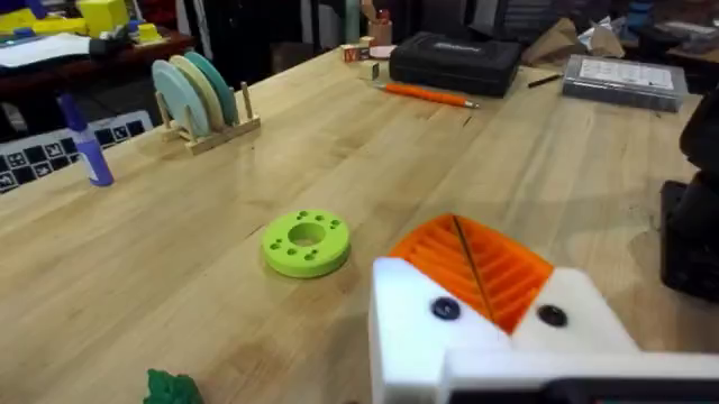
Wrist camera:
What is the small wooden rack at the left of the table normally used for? It is used to hold plates or discs upright.
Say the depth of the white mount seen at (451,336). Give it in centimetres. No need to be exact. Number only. 11
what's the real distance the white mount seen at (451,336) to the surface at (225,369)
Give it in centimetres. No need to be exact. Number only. 26
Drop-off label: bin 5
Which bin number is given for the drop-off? Bin 5
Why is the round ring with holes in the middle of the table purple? It isn't purple; the ring is lime green.
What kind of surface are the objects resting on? A light wooden tabletop
